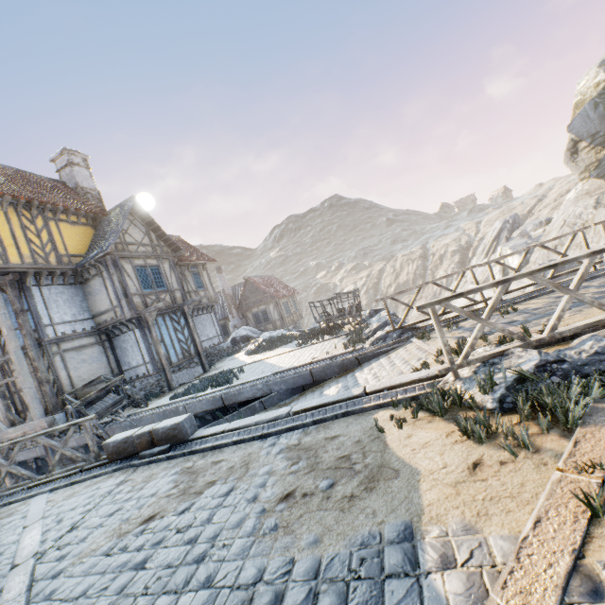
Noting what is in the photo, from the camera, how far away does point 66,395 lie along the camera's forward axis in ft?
38.3

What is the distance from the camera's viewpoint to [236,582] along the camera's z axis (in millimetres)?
2504

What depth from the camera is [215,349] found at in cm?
2097

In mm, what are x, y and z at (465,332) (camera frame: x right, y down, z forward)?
(3708, 677, 6879)

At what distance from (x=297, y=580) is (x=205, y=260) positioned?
842 inches

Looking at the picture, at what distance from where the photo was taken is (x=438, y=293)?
47844 mm

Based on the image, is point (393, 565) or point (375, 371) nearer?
point (393, 565)

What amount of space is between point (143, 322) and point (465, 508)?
1538 centimetres

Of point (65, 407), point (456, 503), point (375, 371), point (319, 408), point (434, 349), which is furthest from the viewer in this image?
point (65, 407)

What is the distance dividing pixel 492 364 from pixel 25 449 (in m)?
16.9

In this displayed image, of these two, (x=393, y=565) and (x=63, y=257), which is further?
(x=63, y=257)

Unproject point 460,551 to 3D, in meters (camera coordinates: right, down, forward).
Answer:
(1.11, 1.74, 2.11)

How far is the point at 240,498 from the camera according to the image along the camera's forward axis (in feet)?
12.1

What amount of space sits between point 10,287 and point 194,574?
1466 centimetres

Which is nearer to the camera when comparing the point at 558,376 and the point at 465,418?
the point at 465,418

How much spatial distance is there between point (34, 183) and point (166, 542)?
731 inches

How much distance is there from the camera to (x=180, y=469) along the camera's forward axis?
5.17 m

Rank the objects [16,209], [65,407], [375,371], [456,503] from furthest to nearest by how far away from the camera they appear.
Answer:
[16,209]
[65,407]
[375,371]
[456,503]

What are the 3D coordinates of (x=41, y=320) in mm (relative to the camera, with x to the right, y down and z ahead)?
(-10909, 769, 12625)

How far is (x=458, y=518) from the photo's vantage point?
2379 mm

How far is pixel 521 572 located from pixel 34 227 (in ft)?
58.4

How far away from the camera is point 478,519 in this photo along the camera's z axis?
2.31 meters

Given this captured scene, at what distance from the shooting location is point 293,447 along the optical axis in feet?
14.8
